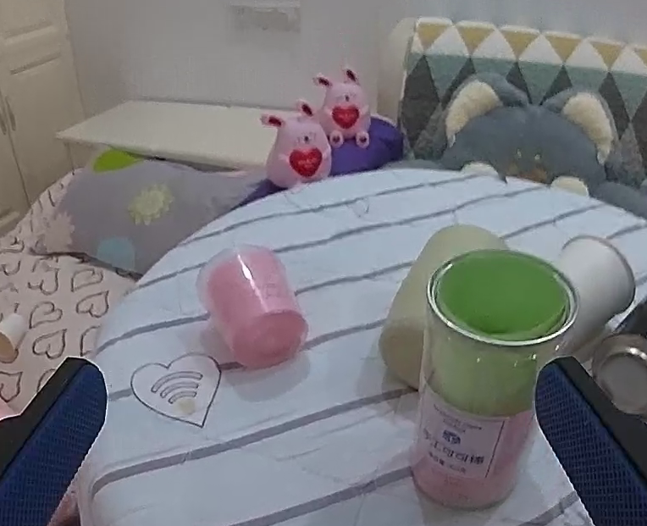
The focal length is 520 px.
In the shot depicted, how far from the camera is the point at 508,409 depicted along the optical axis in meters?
0.213

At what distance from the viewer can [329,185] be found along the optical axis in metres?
0.596

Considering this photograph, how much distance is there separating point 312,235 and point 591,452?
17.09 inches

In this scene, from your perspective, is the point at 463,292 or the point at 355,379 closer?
the point at 463,292

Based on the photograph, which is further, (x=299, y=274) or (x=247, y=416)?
(x=299, y=274)

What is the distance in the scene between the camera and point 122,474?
0.931 feet

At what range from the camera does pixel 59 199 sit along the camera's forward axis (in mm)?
1429

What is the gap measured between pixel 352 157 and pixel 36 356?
77.1 centimetres

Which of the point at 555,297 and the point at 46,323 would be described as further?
the point at 46,323

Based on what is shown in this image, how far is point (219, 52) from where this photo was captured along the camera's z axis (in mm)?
1571

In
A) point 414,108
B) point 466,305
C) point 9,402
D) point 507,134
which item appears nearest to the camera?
point 466,305

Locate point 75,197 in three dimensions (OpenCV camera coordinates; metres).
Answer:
(-0.664, -0.164, 1.282)

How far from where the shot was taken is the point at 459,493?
10.03 inches

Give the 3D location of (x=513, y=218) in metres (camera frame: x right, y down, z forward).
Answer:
(0.199, -0.043, 0.519)

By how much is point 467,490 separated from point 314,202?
1.236 ft

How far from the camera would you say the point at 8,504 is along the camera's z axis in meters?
0.067

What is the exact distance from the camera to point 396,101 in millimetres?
1202

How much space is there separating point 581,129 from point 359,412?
2.896ft

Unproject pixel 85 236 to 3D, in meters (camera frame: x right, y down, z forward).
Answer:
(-0.602, -0.057, 1.230)

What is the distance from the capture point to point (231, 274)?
36.3cm

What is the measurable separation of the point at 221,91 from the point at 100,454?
1.528 meters

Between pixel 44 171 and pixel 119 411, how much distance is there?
6.217 feet

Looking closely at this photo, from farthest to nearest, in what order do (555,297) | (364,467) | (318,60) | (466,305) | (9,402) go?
(318,60) > (9,402) > (364,467) > (466,305) > (555,297)
